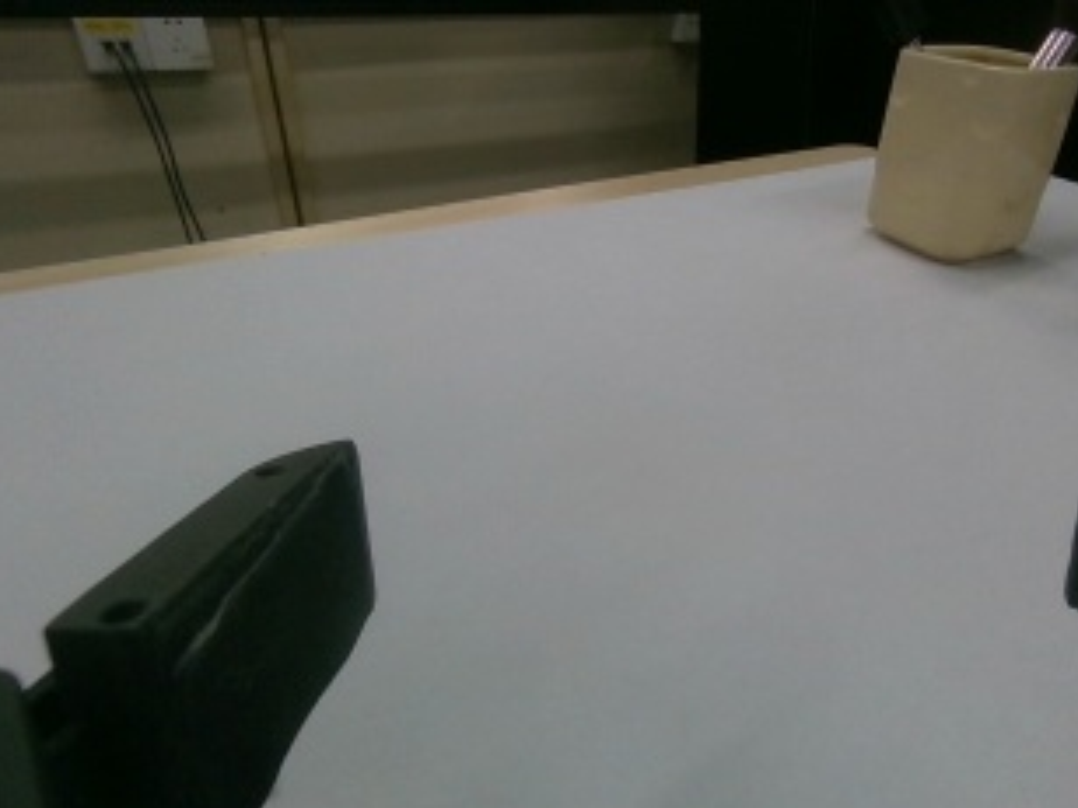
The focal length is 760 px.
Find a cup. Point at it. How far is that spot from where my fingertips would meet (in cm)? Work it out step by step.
Where the fingertips would meet: pixel (709, 471), depth ~ 11.4 cm
Cup: pixel (974, 110), depth ~ 40.3 cm
Ahead = object depth - fingertip depth = 40.3 - 11.4 = 28.9 cm
Right of the fingertips ~ 16.6 cm
Down from the fingertips ~ -17.3 cm
Straight-line distance = sqrt(ahead**2 + right**2 + down**2) = sqrt(28.9**2 + 16.6**2 + (-17.3)**2) = 37.6 cm
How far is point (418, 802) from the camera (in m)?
0.163
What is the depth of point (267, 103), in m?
1.317
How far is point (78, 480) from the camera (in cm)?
24.5
